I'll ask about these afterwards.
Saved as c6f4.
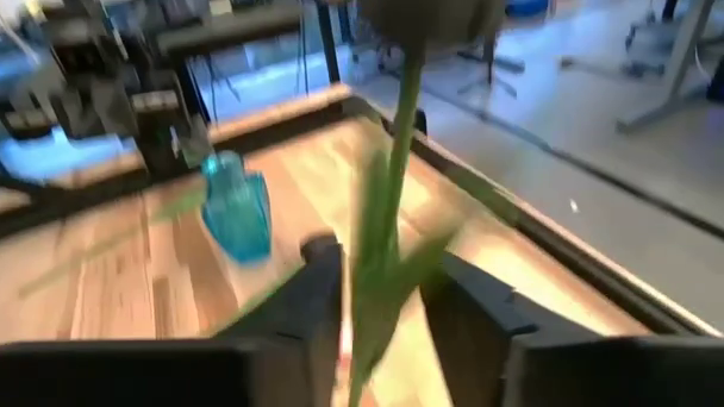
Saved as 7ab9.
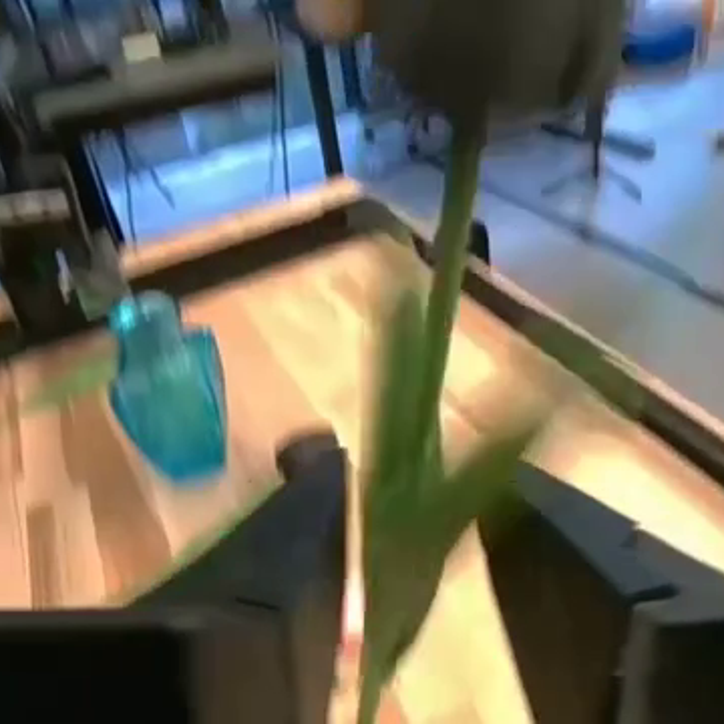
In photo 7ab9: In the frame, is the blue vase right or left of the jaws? Left
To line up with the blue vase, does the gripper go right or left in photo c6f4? Left
